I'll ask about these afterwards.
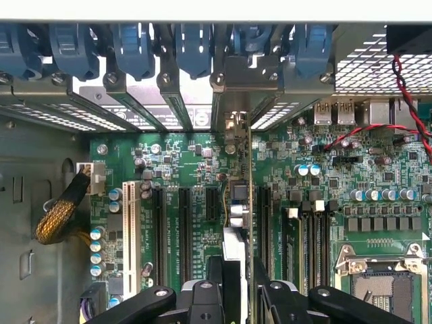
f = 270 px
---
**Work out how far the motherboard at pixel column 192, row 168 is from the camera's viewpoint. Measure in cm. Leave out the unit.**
20.9

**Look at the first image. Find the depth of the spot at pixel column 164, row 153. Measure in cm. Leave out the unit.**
20.8

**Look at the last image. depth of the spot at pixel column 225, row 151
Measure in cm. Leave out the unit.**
20.9

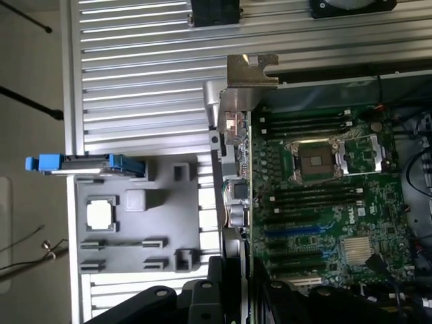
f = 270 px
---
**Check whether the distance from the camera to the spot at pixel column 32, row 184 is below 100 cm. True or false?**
False

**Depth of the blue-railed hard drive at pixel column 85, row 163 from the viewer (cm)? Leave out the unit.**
33.6

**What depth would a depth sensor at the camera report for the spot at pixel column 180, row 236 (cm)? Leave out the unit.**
47.0

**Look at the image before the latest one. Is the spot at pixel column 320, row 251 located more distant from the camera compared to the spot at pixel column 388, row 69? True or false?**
True

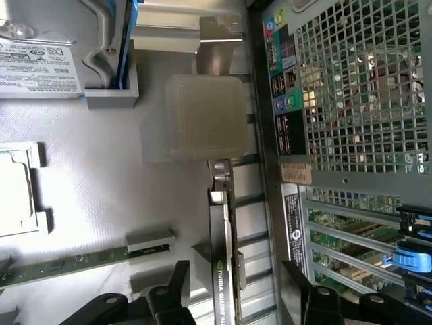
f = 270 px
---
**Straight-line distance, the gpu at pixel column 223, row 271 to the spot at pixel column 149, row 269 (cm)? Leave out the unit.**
6.7

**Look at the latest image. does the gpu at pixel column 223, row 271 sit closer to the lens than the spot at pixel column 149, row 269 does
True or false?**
True

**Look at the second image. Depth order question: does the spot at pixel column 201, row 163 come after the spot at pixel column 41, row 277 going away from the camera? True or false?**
False

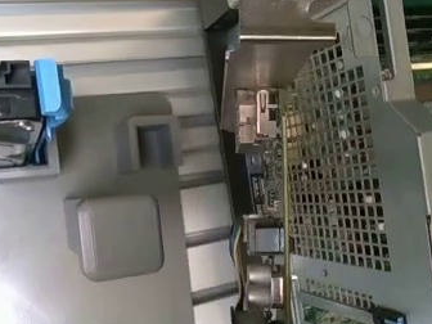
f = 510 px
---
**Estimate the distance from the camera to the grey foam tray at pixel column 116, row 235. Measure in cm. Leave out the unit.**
17.6

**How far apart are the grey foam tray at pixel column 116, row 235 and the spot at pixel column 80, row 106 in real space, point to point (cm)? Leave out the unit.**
15.8

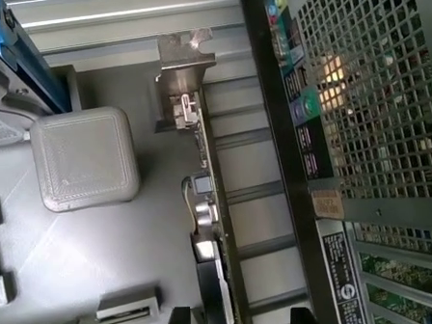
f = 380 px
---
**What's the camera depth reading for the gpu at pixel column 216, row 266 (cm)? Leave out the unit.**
16.5

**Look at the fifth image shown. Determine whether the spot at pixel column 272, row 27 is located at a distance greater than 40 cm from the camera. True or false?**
False

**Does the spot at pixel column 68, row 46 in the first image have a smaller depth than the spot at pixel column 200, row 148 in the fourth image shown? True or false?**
True

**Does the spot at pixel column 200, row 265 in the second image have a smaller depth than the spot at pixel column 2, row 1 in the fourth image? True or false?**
False

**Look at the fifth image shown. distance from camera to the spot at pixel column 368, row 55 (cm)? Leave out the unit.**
16.9

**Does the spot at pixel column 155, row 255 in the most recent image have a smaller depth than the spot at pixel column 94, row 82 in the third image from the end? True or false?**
False

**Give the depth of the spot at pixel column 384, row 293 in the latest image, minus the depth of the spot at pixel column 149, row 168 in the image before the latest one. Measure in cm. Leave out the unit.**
-7.9

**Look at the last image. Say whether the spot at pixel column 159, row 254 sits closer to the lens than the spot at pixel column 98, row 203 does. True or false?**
False

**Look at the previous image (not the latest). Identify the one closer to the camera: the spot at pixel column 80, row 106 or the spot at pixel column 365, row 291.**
spot at pixel column 365, row 291

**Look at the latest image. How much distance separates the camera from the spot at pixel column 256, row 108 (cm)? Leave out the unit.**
27.1

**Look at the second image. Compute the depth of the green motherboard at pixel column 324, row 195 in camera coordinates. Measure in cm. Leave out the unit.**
45.3

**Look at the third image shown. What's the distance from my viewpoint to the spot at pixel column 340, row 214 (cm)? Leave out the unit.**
21.3

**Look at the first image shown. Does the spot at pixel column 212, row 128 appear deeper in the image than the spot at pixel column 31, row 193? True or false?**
True

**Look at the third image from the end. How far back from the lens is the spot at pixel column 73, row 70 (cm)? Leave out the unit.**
13.0

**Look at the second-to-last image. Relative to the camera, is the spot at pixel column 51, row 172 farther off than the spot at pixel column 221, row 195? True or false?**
False

